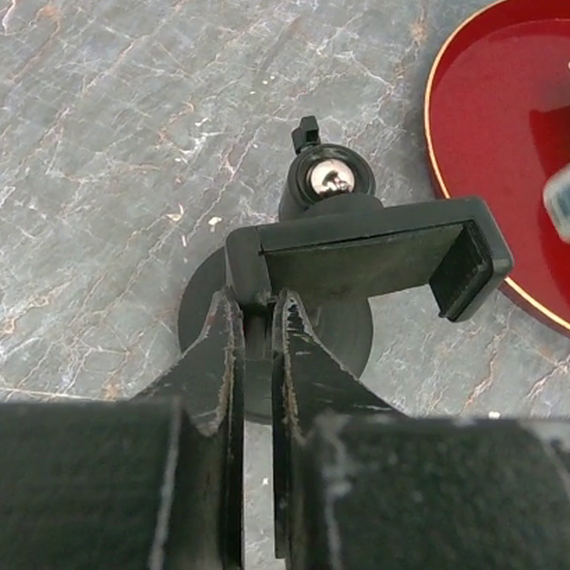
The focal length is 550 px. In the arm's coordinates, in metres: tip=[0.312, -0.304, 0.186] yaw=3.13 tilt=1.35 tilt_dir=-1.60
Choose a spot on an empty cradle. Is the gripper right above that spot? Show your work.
Empty cradle: at (367, 247)
Where the gripper would land: (263, 305)
Gap right in the picture ≈ 0.026 m
Gap up in the picture ≈ 0.010 m
Picture right, in the arm's axes = (cos(yaw), sin(yaw)) = (cos(3.13), sin(3.13)) = (-1.000, 0.012)
Picture up, in the arm's axes = (-sin(yaw), cos(yaw)) = (-0.012, -1.000)
Move = gap right × picture right + gap up × picture up = 0.026 × (-1.000, 0.012) + 0.010 × (-0.012, -1.000) = (-0.026, -0.010) m
Target = tip + move = (0.312, -0.304) + (-0.026, -0.010) = (0.286, -0.314) m
Distance to move = √((-0.026)² + (-0.010)²) = 0.028 m
Lined up (within 0.02 m)? 0.028 ≥ 0.02, so no
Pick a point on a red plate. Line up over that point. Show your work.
Red plate: at (514, 110)
Where the gripper would land: (263, 305)
Gap right in the picture ≈ 0.195 m
Gap up in the picture ≈ 0.215 m
Picture right, in the arm's axes = (cos(yaw), sin(yaw)) = (cos(3.13), sin(3.13)) = (-1.000, 0.012)
Picture up, in the arm's axes = (-sin(yaw), cos(yaw)) = (-0.012, -1.000)
Move = gap right × picture right + gap up × picture up = 0.195 × (-1.000, 0.012) + 0.215 × (-0.012, -1.000) = (-0.198, -0.213) m
Target = tip + move = (0.312, -0.304) + (-0.198, -0.213) = (0.114, -0.517) m
Distance to move = √((-0.198)² + (-0.213)²) = 0.291 m
Lined up before moving (within 0.02 m)? 0.291 ≥ 0.02, so no
